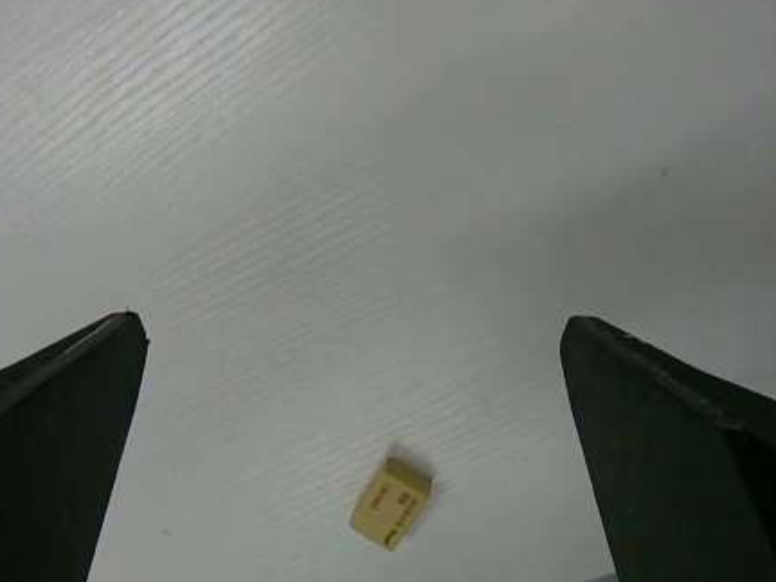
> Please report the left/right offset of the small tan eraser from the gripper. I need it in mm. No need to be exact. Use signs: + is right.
16
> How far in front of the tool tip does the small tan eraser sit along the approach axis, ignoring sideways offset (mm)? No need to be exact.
22
